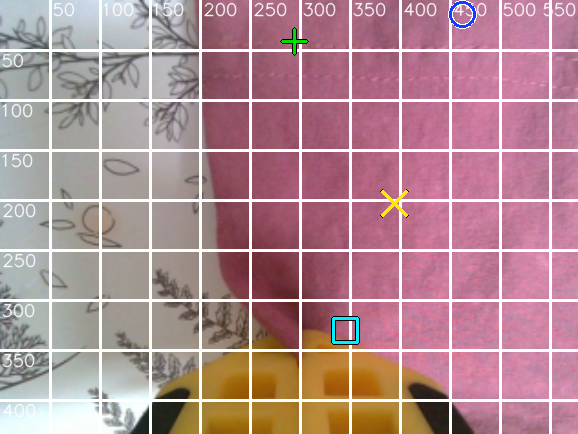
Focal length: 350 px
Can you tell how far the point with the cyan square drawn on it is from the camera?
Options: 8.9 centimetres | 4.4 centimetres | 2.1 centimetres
8.9 centimetres
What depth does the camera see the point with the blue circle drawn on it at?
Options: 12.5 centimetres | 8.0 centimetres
8.0 centimetres
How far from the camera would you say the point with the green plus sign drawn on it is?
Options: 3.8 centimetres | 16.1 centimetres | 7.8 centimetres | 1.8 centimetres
7.8 centimetres
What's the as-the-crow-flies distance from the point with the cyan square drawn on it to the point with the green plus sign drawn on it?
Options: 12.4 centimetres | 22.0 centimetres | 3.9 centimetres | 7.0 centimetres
7.0 centimetres
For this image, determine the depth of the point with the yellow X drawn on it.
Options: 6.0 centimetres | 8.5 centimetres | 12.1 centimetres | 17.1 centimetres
8.5 centimetres
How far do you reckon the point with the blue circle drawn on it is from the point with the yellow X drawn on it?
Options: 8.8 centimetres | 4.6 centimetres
4.6 centimetres
